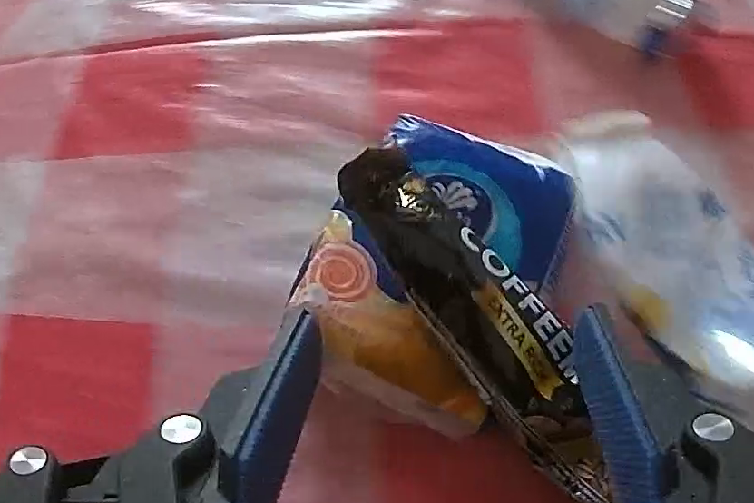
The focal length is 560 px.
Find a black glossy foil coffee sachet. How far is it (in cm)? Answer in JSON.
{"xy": [499, 330], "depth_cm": 11.2}
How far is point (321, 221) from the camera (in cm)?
15.0
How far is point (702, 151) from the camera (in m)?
0.17
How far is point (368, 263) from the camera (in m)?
0.12
